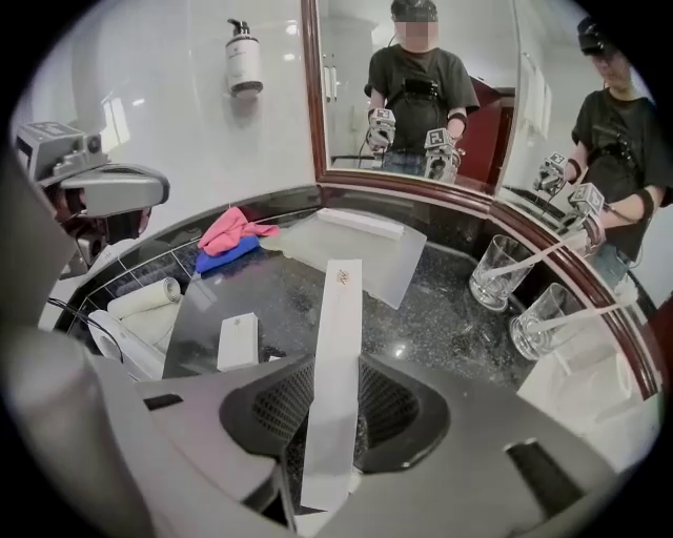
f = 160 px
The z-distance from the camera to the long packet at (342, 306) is five inches.
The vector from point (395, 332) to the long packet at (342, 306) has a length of five inches.
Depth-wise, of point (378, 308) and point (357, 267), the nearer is point (357, 267).
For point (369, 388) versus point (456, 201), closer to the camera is point (369, 388).
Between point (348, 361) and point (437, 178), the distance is thirteen inches.
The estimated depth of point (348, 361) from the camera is four inches.
